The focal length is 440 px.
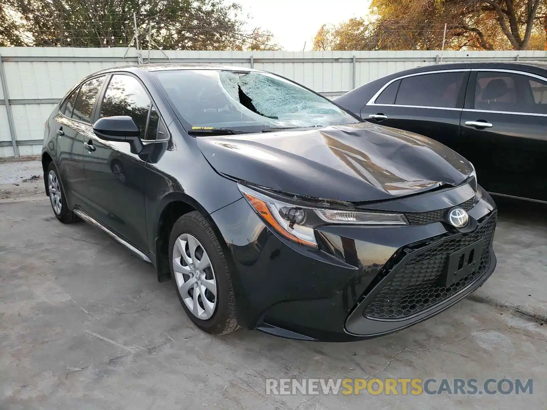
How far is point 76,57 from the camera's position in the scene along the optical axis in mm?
8945

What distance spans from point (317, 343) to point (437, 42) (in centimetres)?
1948

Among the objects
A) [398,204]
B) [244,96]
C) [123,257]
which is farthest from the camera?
[123,257]

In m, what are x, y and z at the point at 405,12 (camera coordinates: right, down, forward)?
(6.55, -9.54, 21.67)

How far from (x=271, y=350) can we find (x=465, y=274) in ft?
3.45

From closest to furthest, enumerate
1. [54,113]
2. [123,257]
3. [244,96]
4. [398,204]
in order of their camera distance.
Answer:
[398,204]
[244,96]
[123,257]
[54,113]

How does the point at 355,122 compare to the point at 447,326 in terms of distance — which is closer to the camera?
the point at 447,326

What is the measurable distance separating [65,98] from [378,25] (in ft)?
65.8

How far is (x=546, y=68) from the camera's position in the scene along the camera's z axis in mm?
3682

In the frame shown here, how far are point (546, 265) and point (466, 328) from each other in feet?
3.95

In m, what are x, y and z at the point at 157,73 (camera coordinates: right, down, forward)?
(-0.77, -0.88, 2.93)

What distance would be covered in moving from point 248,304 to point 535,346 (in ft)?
4.94

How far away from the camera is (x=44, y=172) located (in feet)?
15.1

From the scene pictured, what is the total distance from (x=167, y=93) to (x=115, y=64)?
7380 millimetres

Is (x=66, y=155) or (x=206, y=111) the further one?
(x=66, y=155)

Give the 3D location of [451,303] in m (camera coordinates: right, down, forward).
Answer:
(0.86, 0.47, 2.10)

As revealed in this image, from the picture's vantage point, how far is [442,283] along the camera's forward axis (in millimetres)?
2027

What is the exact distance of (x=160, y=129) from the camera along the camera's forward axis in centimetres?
259

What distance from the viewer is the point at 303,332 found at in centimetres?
194

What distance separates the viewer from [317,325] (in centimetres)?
190

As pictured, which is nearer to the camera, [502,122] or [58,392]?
[58,392]

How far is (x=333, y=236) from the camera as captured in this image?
1.82 m

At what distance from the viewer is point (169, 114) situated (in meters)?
2.57
